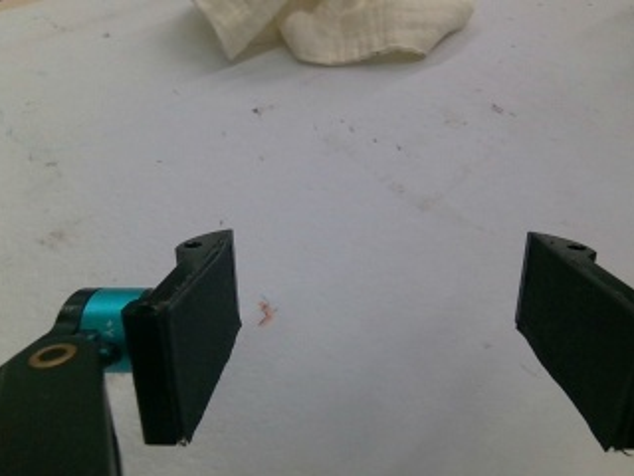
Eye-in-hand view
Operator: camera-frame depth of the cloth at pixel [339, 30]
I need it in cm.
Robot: Around 29.4 cm
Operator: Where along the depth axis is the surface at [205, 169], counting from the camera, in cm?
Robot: Around 22.8 cm
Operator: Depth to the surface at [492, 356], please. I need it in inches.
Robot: Around 6.3 in
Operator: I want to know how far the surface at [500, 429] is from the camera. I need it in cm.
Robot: Around 14.4 cm
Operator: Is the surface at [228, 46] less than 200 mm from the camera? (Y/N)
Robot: N
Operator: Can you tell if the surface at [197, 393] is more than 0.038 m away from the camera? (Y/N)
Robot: Y
